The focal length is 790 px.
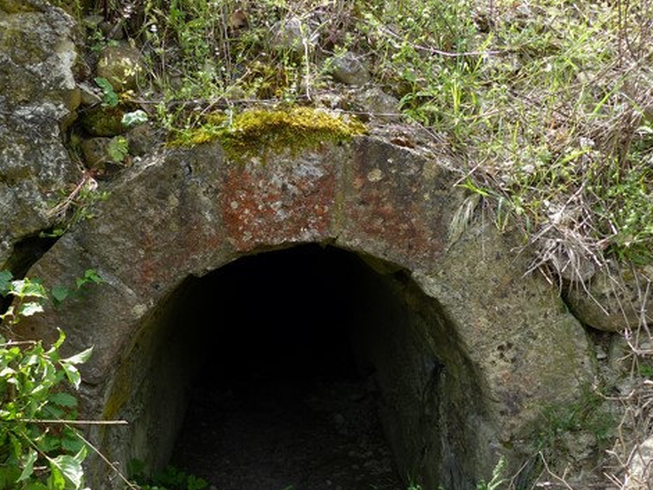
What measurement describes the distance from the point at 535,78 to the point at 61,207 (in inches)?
73.2

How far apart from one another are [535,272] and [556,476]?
2.36 feet

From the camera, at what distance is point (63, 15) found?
2.66 m

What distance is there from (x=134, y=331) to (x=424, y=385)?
1.63 metres

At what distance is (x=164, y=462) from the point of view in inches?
159

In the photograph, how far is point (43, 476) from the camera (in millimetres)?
2375

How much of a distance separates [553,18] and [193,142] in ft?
5.39

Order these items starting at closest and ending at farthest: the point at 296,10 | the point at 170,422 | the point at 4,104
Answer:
the point at 4,104
the point at 296,10
the point at 170,422

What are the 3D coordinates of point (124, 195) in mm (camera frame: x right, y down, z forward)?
(-688, -170, 2667)

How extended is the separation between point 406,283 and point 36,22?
177 centimetres

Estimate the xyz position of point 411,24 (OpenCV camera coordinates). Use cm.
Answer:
(34, -87, 316)

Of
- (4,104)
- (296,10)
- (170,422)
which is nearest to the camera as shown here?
(4,104)

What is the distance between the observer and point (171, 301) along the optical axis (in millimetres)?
3555

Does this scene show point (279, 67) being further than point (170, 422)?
No

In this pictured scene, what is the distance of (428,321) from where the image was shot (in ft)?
11.2

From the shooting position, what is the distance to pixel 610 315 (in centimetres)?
292

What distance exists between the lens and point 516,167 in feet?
9.44

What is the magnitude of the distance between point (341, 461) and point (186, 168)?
2.36 metres

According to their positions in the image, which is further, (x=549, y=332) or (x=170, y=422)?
(x=170, y=422)

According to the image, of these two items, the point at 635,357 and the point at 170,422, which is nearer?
the point at 635,357

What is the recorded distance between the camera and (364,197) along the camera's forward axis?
9.14ft

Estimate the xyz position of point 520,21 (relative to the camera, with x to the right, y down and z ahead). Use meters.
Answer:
(0.81, -0.93, 3.35)

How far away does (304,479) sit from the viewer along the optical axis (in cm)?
423
